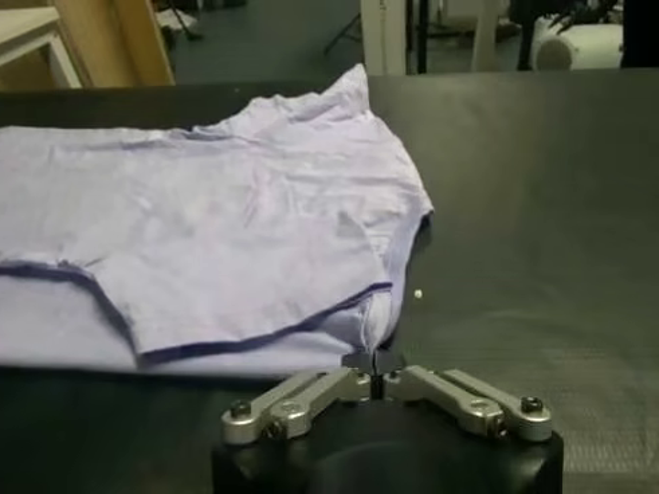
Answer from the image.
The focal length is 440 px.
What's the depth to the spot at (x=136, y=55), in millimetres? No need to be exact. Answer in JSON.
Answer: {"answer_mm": 2253}
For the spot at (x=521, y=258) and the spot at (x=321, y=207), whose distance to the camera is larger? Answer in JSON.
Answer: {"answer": "spot at (x=321, y=207)"}
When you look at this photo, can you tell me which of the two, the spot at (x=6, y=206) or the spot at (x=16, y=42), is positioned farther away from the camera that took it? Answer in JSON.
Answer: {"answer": "spot at (x=16, y=42)"}
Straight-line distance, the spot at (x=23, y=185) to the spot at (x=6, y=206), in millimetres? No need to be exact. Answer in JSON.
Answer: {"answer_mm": 34}
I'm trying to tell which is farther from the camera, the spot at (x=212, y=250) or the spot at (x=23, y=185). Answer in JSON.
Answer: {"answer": "spot at (x=23, y=185)"}
